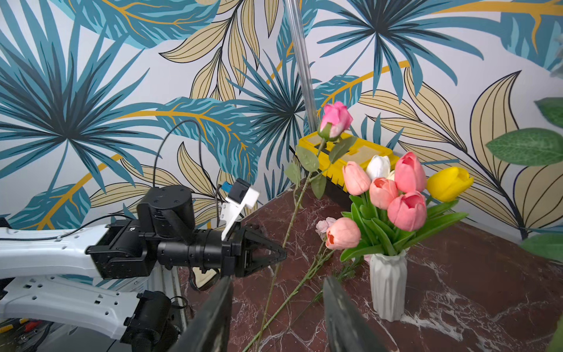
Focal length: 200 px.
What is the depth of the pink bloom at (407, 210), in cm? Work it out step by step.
Physical size ~ 3.9 cm
Endpoints: (403, 194), (412, 230)
Size in pixels = sqrt((412 - 403)**2 + (230 - 194)**2) = 37 px
Depth = focal length * physical size / size in pixels = 200 * 3.9 / 37 = 21.1 cm
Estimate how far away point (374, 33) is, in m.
0.545
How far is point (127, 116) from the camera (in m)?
0.557
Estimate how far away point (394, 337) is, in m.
0.381
